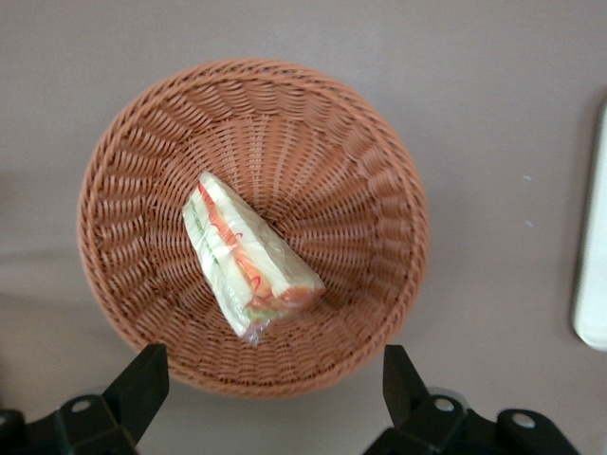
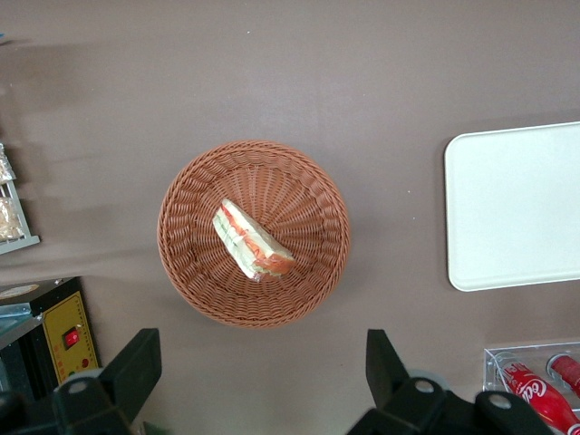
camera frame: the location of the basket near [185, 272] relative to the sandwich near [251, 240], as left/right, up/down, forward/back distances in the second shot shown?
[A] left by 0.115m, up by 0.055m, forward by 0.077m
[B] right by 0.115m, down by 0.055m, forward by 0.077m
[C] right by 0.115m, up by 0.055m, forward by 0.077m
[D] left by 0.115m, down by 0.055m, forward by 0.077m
[D] left by 0.115m, down by 0.055m, forward by 0.077m
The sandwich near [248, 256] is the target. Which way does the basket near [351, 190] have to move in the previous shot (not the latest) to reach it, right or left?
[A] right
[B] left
[B] left
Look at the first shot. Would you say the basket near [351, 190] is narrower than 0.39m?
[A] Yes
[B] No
[A] Yes
